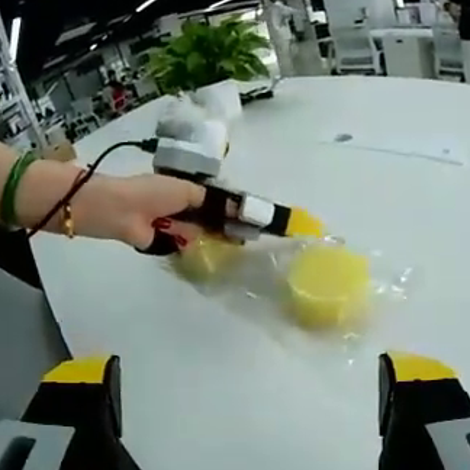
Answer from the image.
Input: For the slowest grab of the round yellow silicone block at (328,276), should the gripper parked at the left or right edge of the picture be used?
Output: Left
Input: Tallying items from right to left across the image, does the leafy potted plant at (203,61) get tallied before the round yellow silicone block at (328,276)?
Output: No
